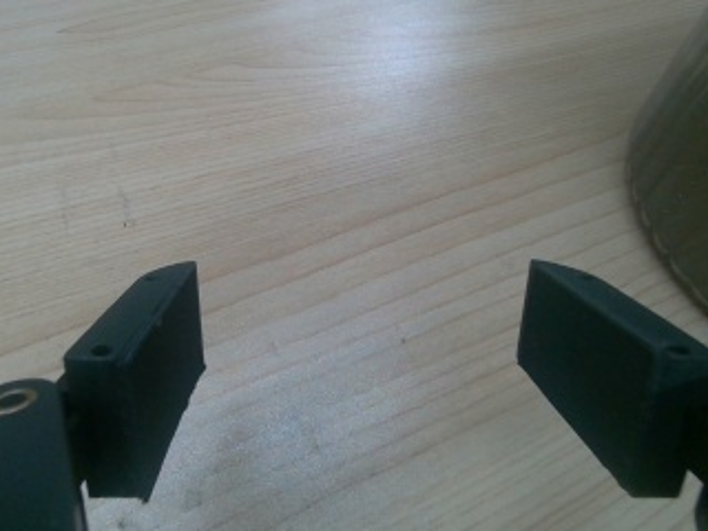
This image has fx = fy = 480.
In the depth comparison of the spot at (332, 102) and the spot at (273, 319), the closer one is the spot at (273, 319).
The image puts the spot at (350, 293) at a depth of 15.8 cm.
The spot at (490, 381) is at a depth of 14.8 cm.
